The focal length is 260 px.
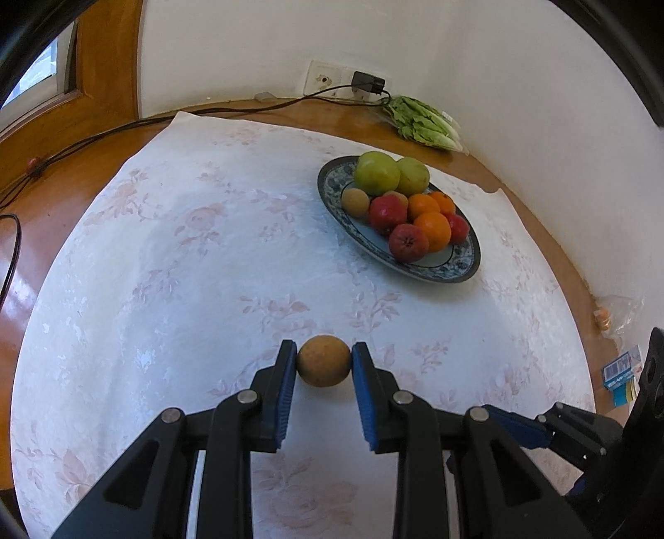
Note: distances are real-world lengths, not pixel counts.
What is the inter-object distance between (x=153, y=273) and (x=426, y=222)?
0.675 feet

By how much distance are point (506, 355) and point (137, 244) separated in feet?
1.032

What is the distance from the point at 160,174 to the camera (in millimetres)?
191

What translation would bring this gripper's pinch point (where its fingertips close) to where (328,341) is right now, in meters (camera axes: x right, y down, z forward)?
(0.003, -0.008, -0.016)

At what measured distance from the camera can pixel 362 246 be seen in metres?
0.170

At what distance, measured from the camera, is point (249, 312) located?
0.469ft

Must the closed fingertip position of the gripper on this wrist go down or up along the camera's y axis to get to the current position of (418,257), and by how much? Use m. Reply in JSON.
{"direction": "up", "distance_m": 0.054}

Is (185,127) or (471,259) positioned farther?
(185,127)

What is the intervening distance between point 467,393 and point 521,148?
0.672m

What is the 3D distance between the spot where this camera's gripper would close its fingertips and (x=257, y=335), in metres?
0.037

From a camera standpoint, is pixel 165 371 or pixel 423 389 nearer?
pixel 165 371

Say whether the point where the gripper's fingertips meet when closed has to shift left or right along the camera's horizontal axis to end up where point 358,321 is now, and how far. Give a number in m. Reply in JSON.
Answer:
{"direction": "right", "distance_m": 0.023}

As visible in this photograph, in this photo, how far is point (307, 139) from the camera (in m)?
0.303

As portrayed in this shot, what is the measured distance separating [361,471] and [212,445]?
0.298ft

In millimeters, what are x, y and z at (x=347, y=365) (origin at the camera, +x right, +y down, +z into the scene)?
(11, 38, 112)

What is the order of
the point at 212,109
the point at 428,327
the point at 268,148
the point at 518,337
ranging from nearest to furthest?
the point at 428,327
the point at 518,337
the point at 268,148
the point at 212,109

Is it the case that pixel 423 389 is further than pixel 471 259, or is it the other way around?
pixel 471 259

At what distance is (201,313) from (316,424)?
0.290 feet

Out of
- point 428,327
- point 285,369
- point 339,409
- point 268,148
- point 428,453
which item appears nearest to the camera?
point 428,453

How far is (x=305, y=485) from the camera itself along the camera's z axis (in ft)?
0.314

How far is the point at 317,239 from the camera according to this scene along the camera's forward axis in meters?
0.191

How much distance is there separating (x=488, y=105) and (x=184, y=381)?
829 millimetres

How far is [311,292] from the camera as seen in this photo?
0.162 metres

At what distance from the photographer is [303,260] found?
0.175 meters

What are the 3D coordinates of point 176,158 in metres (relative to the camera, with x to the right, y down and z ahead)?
(-0.153, -0.131, 0.211)

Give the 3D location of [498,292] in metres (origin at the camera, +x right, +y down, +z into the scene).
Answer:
(0.187, 0.010, 0.222)

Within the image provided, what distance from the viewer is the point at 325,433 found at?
0.376ft
